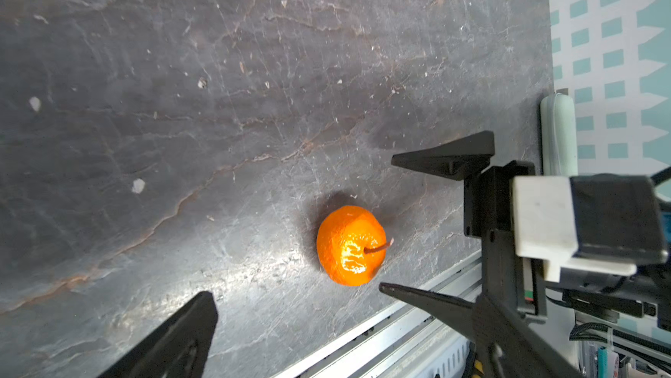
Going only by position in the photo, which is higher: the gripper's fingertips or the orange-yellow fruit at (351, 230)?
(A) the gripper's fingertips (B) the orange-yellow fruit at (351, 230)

B

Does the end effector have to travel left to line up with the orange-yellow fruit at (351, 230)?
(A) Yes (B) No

B

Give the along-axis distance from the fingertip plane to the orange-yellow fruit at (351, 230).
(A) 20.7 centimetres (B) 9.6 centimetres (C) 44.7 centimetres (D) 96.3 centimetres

B

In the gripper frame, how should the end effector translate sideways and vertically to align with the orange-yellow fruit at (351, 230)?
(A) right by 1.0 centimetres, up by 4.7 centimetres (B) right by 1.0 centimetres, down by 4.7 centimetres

B

